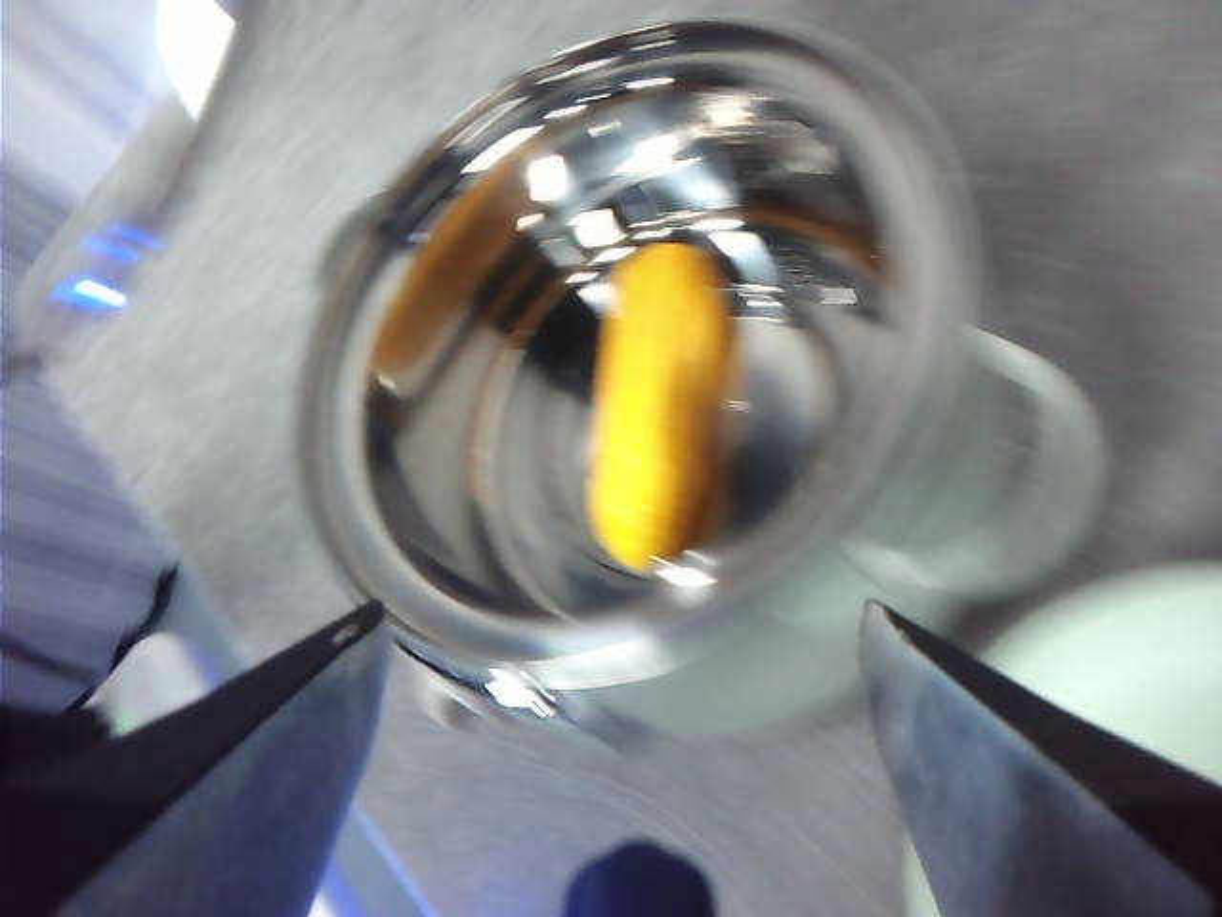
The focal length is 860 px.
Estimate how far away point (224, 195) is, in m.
0.68
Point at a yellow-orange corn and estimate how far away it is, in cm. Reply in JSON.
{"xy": [661, 402], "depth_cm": 31.2}
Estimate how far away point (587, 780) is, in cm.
37.0
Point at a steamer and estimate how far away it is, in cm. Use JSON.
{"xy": [361, 383], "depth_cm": 32.4}
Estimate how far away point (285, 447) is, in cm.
53.4
